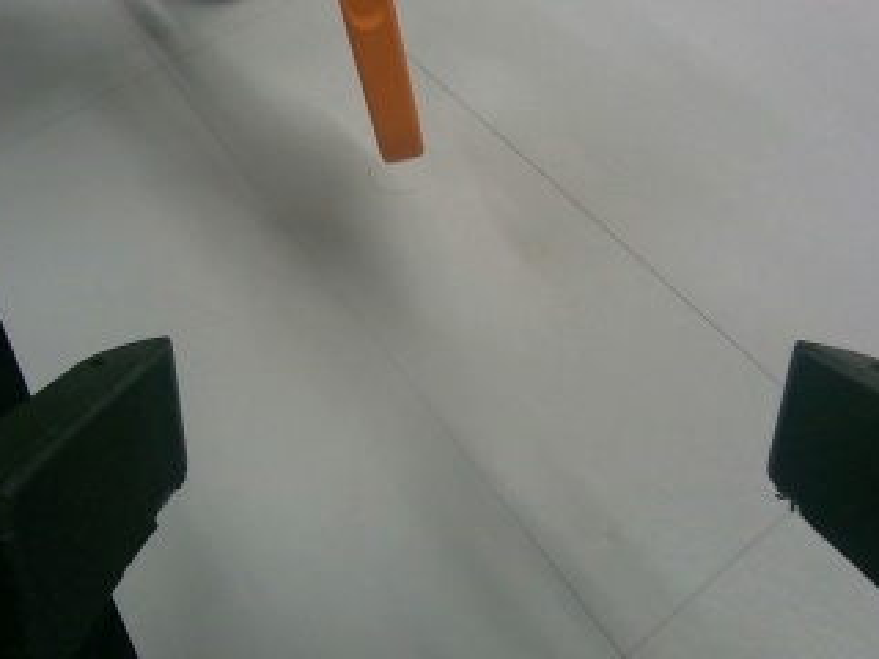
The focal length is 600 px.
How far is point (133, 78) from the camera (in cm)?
28.1
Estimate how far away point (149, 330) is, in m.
0.22
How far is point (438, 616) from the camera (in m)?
0.17
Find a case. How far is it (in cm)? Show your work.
Position in the image: (383, 72)
Edge pixels: (361, 83), (407, 72)
Span in the image = √((407 − 361)² + (83 − 72)²) = 47 px
True span ≈ 1.1 cm
Depth = focal length × true span / span in the image = 600 × 1.1 / 47 = 14.0 cm
